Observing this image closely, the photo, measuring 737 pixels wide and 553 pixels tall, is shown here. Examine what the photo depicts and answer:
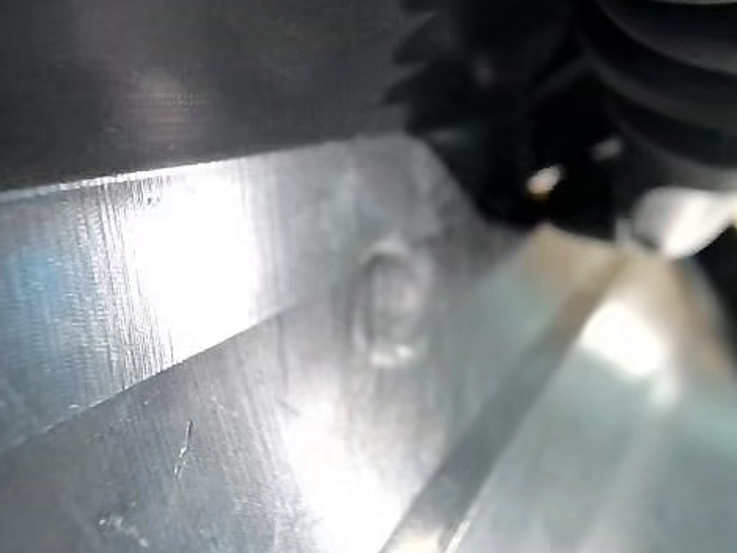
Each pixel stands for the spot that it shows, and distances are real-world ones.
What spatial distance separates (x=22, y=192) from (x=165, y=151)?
0.016m

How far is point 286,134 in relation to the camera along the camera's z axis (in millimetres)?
70

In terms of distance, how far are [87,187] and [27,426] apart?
1.08 inches

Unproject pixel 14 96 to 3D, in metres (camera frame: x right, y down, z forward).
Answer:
(-0.034, -0.017, 0.044)

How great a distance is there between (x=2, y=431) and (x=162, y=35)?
4.3 cm

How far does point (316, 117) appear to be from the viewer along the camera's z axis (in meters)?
0.069

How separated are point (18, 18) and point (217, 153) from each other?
2.8 centimetres

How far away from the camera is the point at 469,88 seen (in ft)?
0.269

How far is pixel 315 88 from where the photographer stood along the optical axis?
6.2 cm

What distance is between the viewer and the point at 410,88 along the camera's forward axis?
0.240ft

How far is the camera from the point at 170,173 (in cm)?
6.3

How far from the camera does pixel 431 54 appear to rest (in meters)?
0.066

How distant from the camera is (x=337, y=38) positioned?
0.182ft

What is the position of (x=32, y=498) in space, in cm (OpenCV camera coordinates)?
(-3.4, 2.2, 4.8)

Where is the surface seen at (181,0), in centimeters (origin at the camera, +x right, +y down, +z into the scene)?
(-1.7, -2.6, 4.3)

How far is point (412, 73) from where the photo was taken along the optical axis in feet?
0.226

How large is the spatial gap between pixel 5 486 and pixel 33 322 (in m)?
0.016
